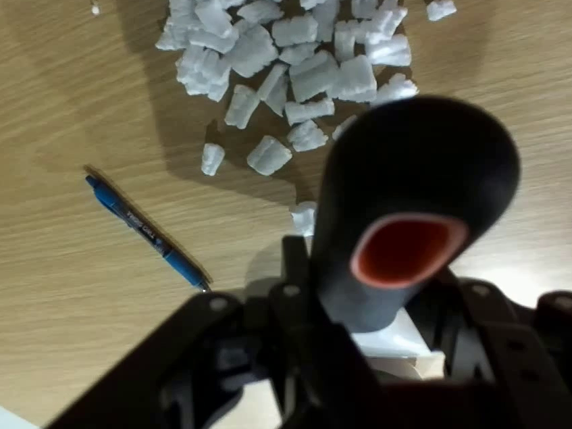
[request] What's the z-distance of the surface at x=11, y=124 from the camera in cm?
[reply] About 37.2 cm.
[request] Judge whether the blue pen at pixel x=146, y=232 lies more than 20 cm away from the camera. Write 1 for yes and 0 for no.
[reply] 1
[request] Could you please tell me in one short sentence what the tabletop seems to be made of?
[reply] The tabletop seems to be made of light wood or a wood-look material.
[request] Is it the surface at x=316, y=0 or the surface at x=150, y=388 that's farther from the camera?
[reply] The surface at x=316, y=0 is deeper.
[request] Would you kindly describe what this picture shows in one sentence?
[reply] A wood-grain surface holds a heap of small white chunks and a blue pen, with a blurry black object with a reddish opening and dark gripper parts close to the camera.
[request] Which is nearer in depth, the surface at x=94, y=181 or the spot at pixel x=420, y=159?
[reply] The spot at pixel x=420, y=159 is closer to the camera.
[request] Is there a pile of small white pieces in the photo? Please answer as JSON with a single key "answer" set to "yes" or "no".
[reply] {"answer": "yes"}
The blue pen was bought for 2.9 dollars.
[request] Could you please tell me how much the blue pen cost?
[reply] 2.9 dollars
